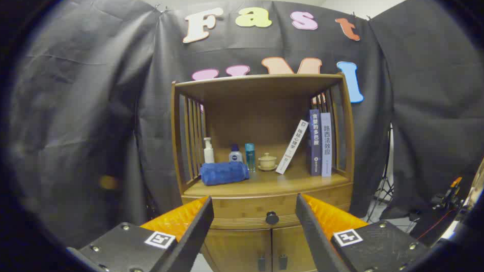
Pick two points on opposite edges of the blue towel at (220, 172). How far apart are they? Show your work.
True span ≈ 17.2 cm
Opposite edges: (200, 174), (248, 171)
Span in pixels = sqrt((248 - 200)^2 + (174 - 171)^2) = 48 px
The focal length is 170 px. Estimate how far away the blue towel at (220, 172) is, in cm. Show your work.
Depth = focal length * true span / span in pixels = 170 * 17.2 / 48 = 60.9 cm
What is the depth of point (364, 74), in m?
0.887
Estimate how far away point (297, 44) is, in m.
0.839
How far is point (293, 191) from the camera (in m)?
0.459
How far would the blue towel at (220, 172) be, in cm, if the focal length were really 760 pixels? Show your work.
Depth = focal length * true span / span in pixels = 760 * 17.2 / 48 = 272.3 cm
